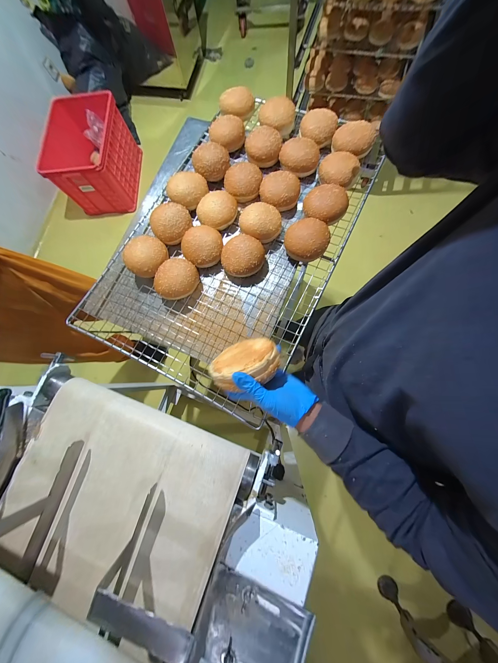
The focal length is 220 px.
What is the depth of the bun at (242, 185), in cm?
60.3
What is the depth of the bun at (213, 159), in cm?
61.7
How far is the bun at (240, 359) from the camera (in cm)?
34.7
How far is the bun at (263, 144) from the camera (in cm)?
62.1
